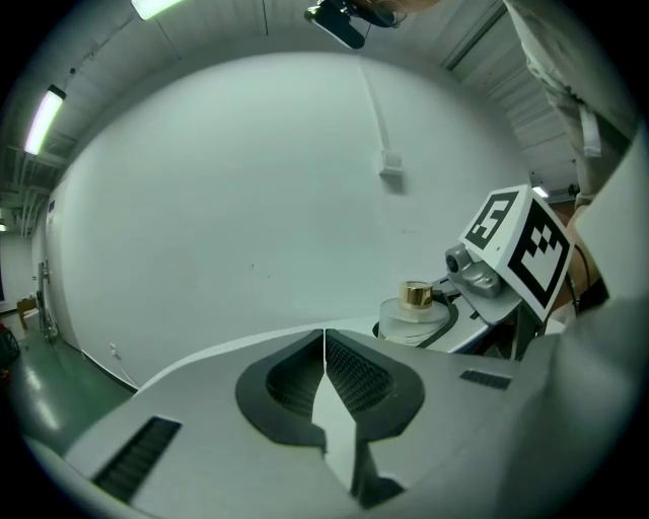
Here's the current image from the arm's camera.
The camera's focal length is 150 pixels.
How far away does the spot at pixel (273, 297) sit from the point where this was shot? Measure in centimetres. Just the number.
51.4

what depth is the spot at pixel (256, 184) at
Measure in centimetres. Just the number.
48.3

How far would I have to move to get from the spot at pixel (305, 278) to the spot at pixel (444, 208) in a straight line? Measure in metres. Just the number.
0.656

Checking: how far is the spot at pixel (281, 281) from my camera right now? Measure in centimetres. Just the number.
51.3

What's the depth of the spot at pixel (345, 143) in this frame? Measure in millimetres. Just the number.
499

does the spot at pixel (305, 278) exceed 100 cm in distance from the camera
No.

